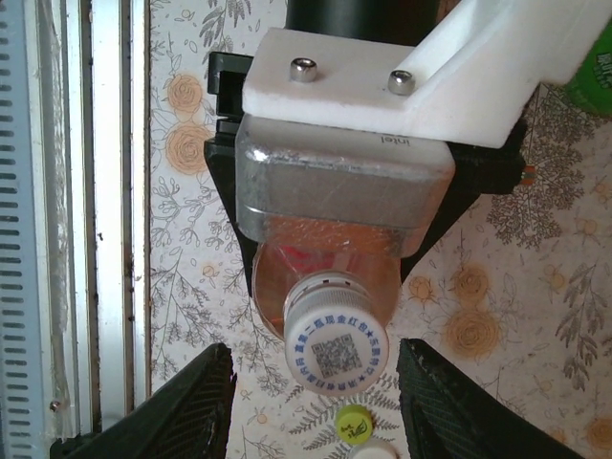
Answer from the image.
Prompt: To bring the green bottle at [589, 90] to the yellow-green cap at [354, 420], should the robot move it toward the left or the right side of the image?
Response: left

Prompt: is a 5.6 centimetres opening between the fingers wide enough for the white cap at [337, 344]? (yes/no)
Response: Yes

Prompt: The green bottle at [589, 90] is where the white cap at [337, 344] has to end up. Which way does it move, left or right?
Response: right

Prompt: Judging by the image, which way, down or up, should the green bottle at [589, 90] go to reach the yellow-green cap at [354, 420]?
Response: down

